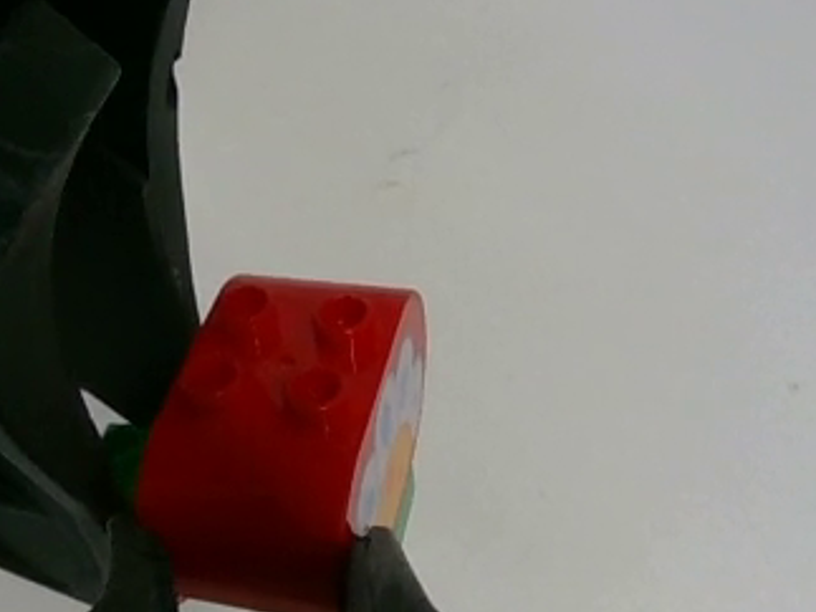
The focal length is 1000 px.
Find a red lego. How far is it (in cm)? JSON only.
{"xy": [284, 431], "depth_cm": 14.3}
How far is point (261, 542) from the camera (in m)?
0.14
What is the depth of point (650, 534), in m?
0.36
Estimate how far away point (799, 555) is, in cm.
35.6
